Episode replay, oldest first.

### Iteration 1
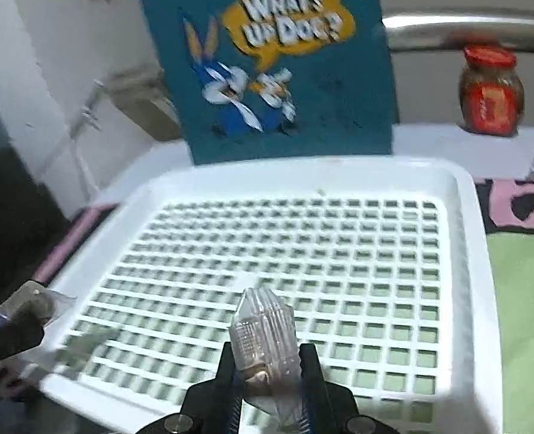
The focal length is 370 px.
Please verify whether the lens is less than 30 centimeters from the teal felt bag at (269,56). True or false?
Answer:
false
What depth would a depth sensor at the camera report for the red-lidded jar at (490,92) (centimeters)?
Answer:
The camera is 33.8 centimeters from the red-lidded jar at (490,92).

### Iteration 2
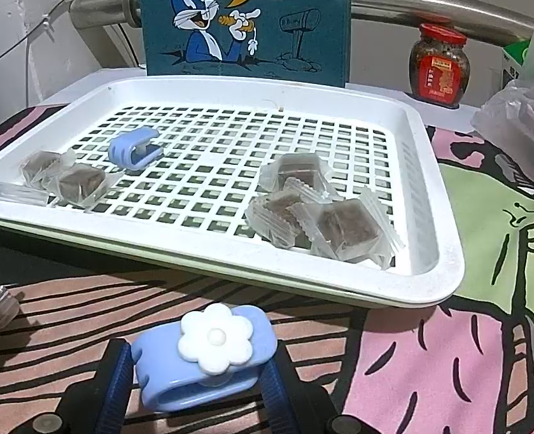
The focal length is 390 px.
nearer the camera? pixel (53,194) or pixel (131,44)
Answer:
Pixel (53,194), by the look of it.
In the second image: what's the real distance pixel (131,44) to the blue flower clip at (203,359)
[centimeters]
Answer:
Roughly 74.6 centimeters in a straight line.

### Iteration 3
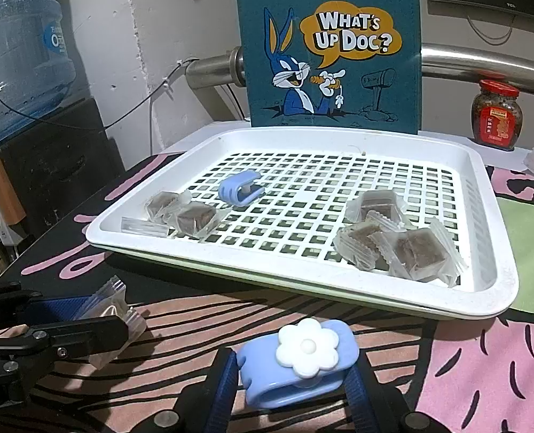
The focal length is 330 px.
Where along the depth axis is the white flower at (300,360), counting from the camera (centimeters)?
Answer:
Looks like 9.6 centimeters.
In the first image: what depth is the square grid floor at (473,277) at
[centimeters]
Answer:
Somewhere near 17.4 centimeters.
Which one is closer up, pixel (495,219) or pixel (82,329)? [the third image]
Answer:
Pixel (82,329) is closer to the camera.
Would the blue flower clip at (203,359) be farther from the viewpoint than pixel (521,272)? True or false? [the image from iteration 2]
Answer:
false
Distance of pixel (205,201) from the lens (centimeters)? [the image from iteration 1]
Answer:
The depth is 36.0 centimeters.
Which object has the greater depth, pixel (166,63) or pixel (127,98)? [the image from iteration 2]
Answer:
It would be pixel (166,63).
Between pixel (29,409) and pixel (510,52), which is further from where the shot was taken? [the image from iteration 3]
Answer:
That would be pixel (510,52).
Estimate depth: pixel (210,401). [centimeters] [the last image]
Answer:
That's 8.0 centimeters.
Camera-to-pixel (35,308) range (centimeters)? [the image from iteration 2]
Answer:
Estimated at 17.6 centimeters.
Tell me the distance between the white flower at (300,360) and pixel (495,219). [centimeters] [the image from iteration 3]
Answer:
roughly 17.5 centimeters
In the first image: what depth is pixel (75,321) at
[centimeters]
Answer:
Roughly 26.1 centimeters from the viewpoint.
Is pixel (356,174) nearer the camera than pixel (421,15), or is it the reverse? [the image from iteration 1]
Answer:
Pretty sure it's pixel (356,174).
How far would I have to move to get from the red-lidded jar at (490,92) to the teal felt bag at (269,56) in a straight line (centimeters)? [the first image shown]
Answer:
Estimated: 24.9 centimeters.
